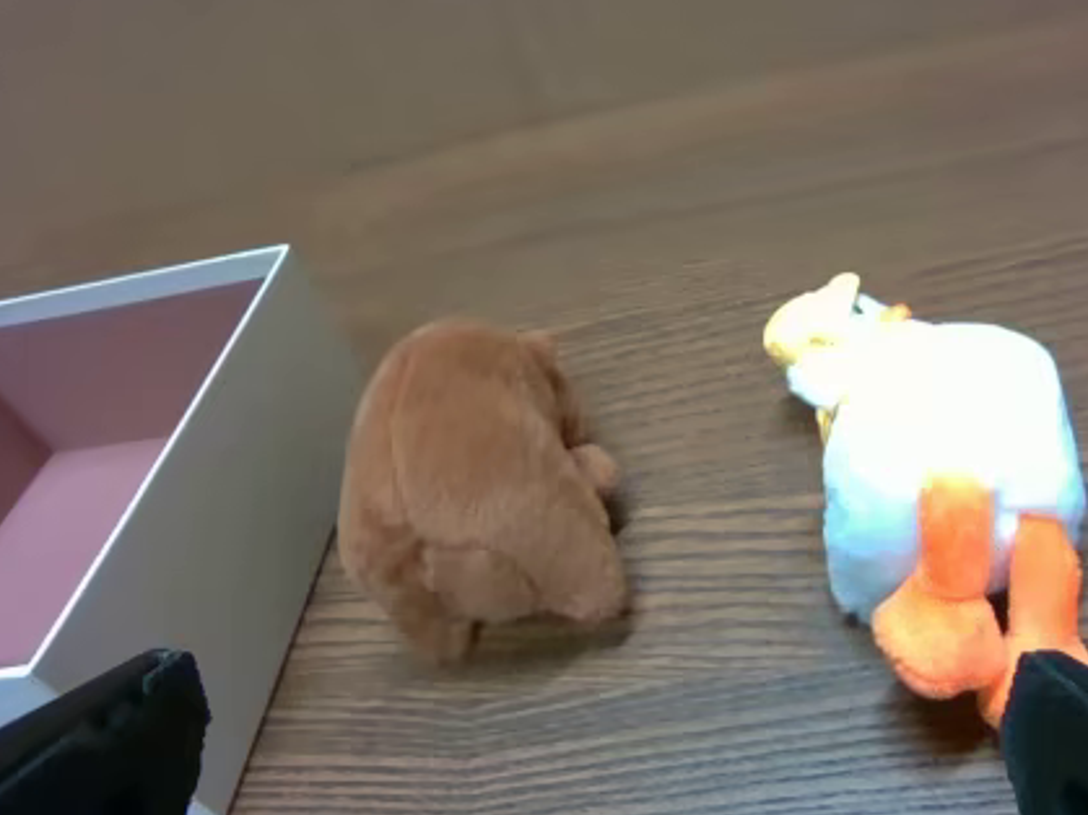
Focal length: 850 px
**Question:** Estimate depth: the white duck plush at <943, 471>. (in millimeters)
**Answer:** 213 millimeters

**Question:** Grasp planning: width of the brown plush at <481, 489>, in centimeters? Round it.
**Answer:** 10 centimeters

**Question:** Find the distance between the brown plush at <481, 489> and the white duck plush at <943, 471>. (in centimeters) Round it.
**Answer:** 13 centimeters

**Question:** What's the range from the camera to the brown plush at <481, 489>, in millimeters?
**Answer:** 247 millimeters

